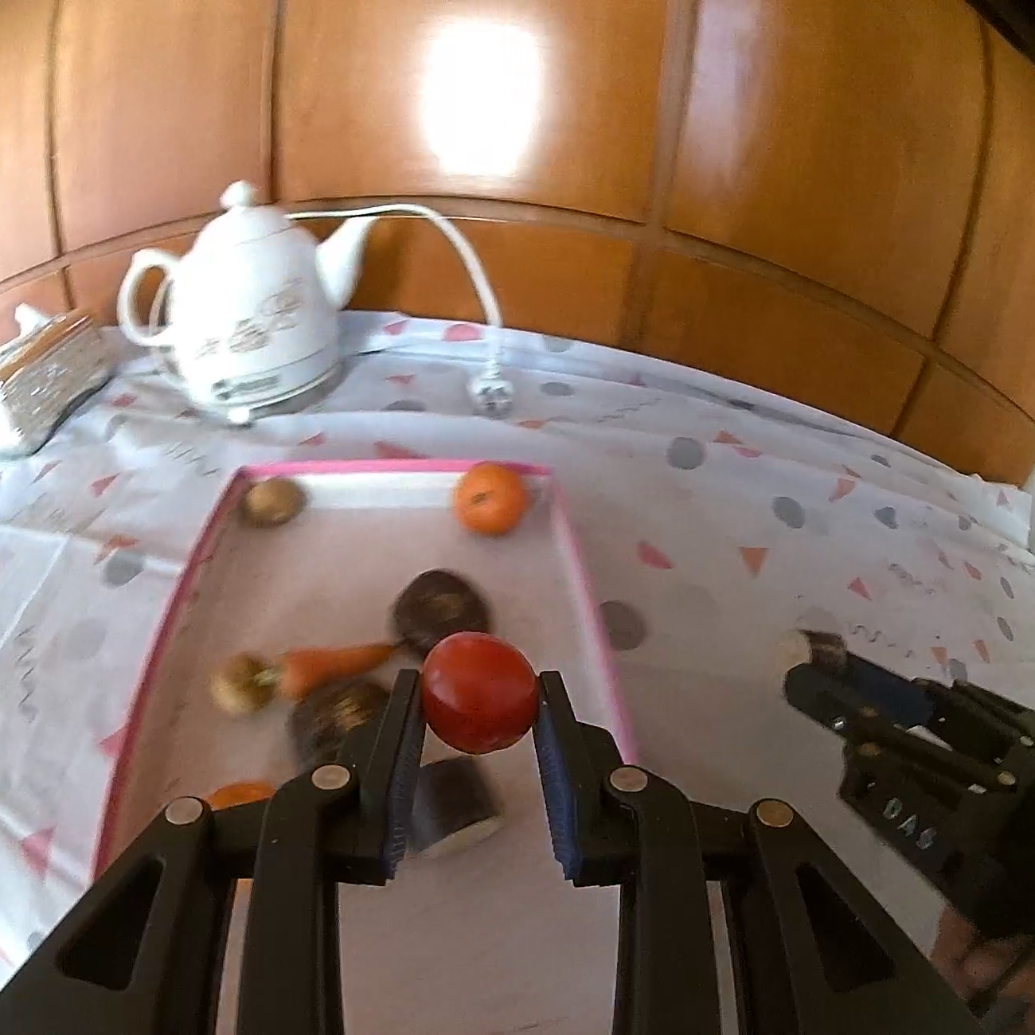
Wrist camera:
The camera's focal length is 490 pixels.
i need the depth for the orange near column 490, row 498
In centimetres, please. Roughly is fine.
Close to 25 centimetres.
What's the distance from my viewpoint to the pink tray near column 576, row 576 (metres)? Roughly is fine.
About 0.23 metres.
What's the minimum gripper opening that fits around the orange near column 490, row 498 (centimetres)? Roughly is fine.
Around 4 centimetres, I'd say.
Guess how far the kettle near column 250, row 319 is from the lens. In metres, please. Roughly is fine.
The depth is 0.30 metres.
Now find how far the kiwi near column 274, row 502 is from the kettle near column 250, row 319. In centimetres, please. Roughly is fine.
My estimate is 16 centimetres.
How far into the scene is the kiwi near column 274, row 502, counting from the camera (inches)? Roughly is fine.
Close to 10 inches.
